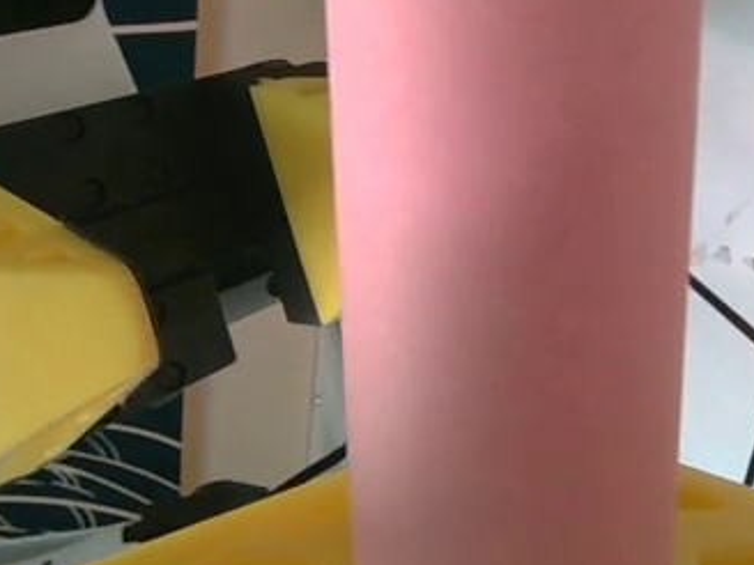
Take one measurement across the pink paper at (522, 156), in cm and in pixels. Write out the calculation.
Real size: about 1.8 cm
Edges: (336, 156), (690, 156)
Apparent size = 690 - 336 = 354 px
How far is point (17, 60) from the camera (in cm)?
19.9
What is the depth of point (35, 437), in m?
0.130
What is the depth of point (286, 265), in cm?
21.7
